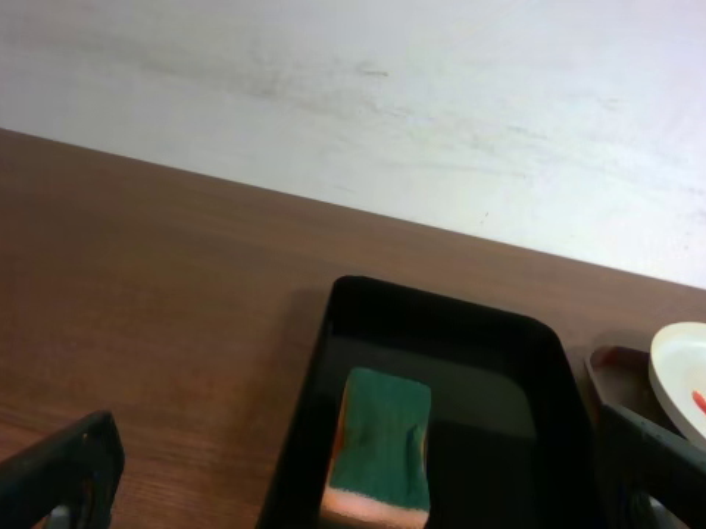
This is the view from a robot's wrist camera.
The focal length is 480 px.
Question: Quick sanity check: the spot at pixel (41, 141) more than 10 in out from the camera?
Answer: yes

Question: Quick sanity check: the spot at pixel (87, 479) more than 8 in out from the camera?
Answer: no

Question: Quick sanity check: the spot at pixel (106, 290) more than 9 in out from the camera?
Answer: yes

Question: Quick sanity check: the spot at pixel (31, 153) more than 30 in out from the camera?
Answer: no

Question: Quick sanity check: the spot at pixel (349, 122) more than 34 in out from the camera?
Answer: no

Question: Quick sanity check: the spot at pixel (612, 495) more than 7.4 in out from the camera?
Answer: no

